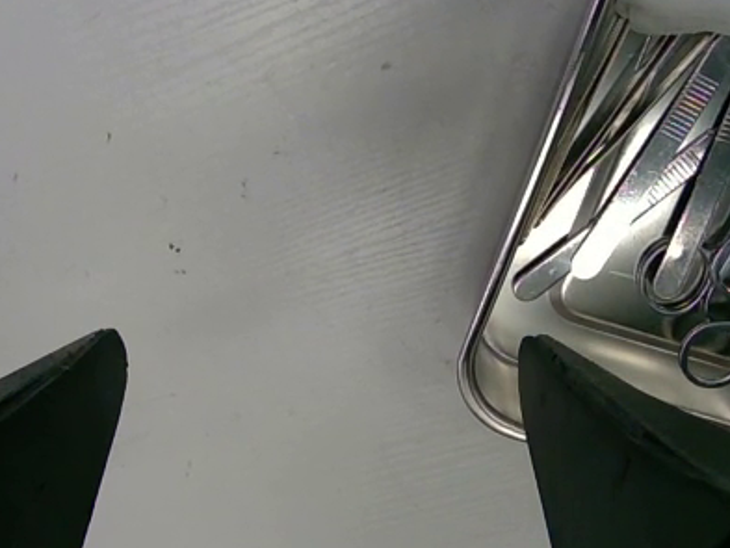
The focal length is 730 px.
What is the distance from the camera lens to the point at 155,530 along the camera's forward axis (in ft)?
1.171

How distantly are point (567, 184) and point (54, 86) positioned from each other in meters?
0.197

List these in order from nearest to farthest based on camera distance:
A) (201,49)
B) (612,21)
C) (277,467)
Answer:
(612,21) → (201,49) → (277,467)

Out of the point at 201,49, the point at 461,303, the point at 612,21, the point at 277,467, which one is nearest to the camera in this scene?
the point at 612,21

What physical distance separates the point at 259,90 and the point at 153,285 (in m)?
0.095

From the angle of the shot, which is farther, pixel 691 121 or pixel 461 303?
pixel 461 303

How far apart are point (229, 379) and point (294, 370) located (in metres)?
0.030

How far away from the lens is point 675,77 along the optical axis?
249 millimetres

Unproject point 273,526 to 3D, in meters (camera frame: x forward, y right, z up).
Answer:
(0.349, -0.044, -0.121)

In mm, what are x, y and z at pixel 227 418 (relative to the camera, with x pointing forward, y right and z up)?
(327, -62, -65)

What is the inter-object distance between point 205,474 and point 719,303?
0.233 m

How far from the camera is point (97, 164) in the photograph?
0.286m

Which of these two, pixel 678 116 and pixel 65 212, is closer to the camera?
pixel 678 116

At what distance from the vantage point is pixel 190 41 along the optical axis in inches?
10.40

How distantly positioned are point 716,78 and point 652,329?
3.75 inches

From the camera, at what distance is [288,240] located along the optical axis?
29.1 cm

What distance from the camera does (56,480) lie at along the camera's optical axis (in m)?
0.114

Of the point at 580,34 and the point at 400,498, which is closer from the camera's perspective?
the point at 580,34

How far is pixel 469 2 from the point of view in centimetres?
25.1

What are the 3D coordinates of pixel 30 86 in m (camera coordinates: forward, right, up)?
(0.276, -0.129, 0.072)

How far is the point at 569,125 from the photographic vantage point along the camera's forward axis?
0.259 meters

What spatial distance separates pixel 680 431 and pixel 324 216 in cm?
20.5

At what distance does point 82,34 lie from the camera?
0.873ft
